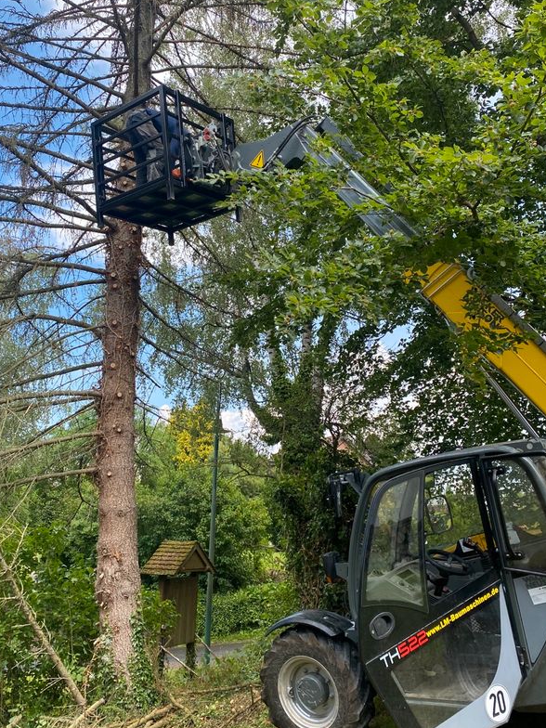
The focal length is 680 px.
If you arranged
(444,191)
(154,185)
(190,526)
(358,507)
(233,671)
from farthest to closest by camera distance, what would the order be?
1. (190,526)
2. (233,671)
3. (154,185)
4. (358,507)
5. (444,191)

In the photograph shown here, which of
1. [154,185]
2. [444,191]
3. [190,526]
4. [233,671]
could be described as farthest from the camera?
[190,526]

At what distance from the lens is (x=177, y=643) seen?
9023 mm

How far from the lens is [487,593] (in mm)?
4244

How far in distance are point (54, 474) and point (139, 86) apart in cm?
468

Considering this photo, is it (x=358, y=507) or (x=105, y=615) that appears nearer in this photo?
(x=358, y=507)

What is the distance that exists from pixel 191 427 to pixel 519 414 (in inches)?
222

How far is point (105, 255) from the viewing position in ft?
27.6

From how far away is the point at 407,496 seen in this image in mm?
4604

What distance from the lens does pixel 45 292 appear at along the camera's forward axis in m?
8.34

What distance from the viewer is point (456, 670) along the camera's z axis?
14.2 feet

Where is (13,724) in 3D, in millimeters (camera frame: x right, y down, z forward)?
(-2051, 2849, 5409)

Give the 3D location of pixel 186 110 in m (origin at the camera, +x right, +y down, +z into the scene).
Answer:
(-1.16, -3.37, 9.08)

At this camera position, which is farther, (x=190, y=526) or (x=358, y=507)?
(x=190, y=526)

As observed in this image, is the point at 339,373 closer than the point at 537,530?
No

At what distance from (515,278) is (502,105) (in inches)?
44.1

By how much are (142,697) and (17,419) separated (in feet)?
9.76

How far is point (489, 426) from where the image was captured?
753 centimetres

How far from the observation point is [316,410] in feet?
29.2

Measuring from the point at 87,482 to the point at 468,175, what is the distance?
6706mm

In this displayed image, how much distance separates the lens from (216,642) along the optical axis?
20.6 meters

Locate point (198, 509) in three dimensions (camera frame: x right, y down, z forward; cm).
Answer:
(-259, 504, 2375)

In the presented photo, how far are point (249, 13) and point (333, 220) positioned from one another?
5075 mm
